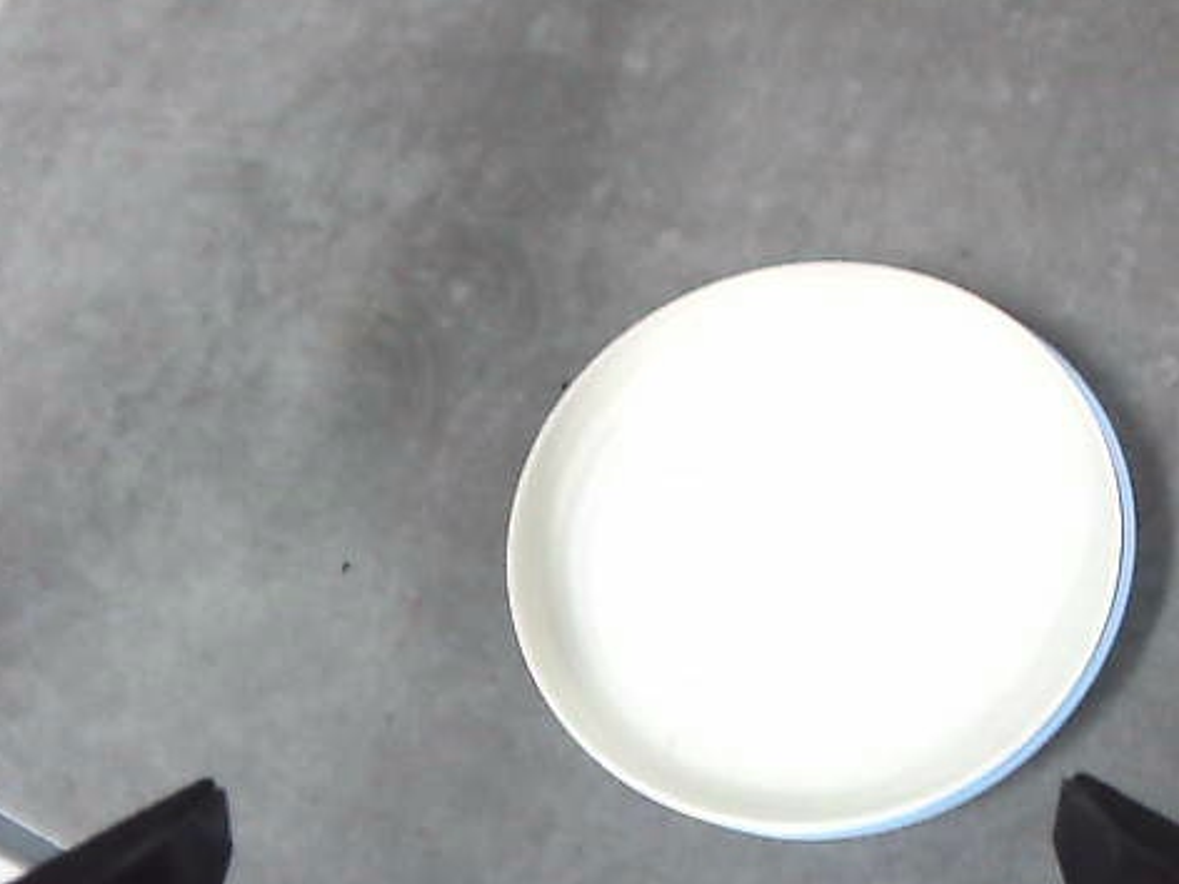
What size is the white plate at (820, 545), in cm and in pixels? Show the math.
Real span ≈ 21.6 cm
Opposite edges: (508, 550), (1135, 550)
Span in the image = 1135 − 508 = 627 px
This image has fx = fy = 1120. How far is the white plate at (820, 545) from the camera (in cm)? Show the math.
Distance from the camera = focal length × real span ÷ span in the image = 1120 × 21.6 ÷ 627 = 38.6 cm
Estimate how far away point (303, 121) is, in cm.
59.6
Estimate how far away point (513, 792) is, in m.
0.414
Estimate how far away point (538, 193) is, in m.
0.514
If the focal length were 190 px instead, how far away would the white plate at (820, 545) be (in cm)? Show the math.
Distance from the camera = focal length × real span ÷ span in the image = 190 × 21.6 ÷ 627 = 6.5 cm
